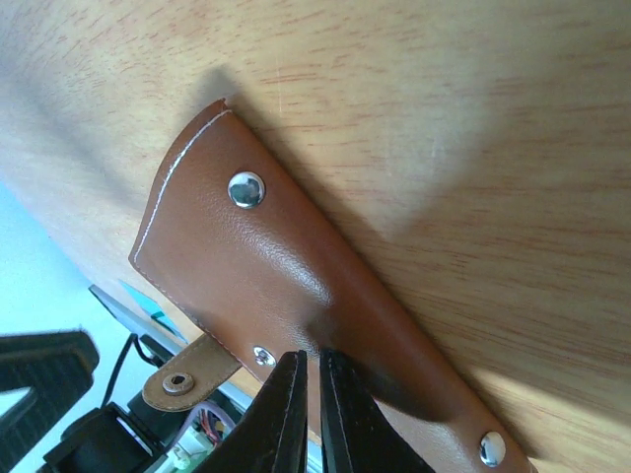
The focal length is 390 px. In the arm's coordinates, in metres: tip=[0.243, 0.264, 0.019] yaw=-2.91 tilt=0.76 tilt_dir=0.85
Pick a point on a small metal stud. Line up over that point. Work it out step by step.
Small metal stud: pixel (246, 187)
Spot straight below the gripper: (319, 365)
Gap right in the image ≈ -0.021 m
Gap up in the image ≈ 0.045 m
Image right, in the arm's axes = (cos(yaw), sin(yaw)) = (cos(-2.91), sin(-2.91)) = (-0.973, -0.230)
Image up, in the arm's axes = (-sin(yaw), cos(yaw)) = (0.230, -0.973)
Move = gap right × image right + gap up × image up = -0.021 × (-0.973, -0.230) + 0.045 × (0.230, -0.973) = (0.031, -0.039) m
Goal = tip + move = (0.243, 0.264) + (0.031, -0.039) = (0.274, 0.225) m
Length of the move = √(0.031² + (-0.039)²) = 0.050 m
Lined up to begin with (within 0.02 m)? 0.050 ≥ 0.02, so no
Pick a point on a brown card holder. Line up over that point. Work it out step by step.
Brown card holder: pixel (266, 275)
Spot straight below the gripper: (319, 365)
Gap right in the image ≈ -0.016 m
Gap up in the image ≈ 0.025 m
Image right, in the arm's axes = (cos(yaw), sin(yaw)) = (cos(-2.91), sin(-2.91)) = (-0.973, -0.230)
Image up, in the arm's axes = (-sin(yaw), cos(yaw)) = (0.230, -0.973)
Move = gap right × image right + gap up × image up = -0.016 × (-0.973, -0.230) + 0.025 × (0.230, -0.973) = (0.021, -0.021) m
Goal = tip + move = (0.243, 0.264) + (0.021, -0.021) = (0.264, 0.243) m
Length of the move = √(0.021² + (-0.021)²) = 0.030 m
Lined up to begin with (within 0.02 m)? 0.030 ≥ 0.02, so no
